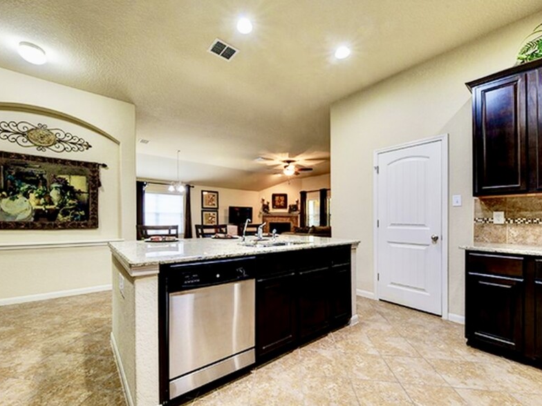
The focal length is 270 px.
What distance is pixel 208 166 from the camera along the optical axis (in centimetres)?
866

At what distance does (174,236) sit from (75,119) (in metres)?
2.56

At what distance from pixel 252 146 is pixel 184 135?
1.75 meters

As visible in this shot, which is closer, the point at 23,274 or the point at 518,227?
the point at 518,227

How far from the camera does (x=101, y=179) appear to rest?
4.00 meters

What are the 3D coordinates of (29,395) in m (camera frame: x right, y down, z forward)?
(-1.54, 1.23, 1.61)

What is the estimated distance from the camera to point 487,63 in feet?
9.32

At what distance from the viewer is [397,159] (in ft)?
11.5

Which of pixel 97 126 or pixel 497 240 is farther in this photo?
pixel 97 126

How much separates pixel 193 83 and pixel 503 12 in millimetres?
3410

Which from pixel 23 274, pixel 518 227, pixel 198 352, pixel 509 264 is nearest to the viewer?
pixel 198 352

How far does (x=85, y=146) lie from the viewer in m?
3.85

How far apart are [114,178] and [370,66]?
4.01 meters

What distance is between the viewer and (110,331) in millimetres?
2567

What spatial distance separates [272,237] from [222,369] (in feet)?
4.48

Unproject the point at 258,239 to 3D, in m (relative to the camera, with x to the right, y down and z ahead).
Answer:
(-0.13, 0.36, 2.68)

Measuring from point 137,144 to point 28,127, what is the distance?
119 inches

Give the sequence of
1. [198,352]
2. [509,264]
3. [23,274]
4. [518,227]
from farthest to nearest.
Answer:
[23,274] → [518,227] → [509,264] → [198,352]

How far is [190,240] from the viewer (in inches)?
106

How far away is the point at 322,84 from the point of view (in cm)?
377

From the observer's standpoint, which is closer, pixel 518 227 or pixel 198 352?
pixel 198 352

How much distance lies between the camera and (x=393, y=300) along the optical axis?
3.50m

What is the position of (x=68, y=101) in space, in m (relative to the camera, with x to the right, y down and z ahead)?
(-2.86, -1.44, 3.62)
